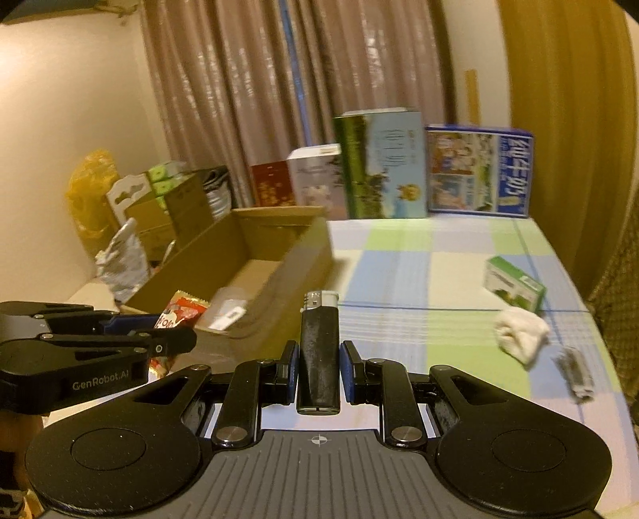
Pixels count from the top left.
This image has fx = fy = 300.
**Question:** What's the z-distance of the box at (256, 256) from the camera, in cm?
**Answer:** 67.6 cm.

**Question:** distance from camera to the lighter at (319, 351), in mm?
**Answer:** 142 mm.

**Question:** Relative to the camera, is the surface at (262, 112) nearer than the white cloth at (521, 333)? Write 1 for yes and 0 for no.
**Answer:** 0

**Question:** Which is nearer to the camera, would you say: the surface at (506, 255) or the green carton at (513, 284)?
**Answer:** The green carton at (513, 284).

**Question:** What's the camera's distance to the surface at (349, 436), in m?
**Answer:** 0.057 m.

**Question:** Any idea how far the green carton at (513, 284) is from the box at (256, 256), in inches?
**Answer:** 21.0 in.

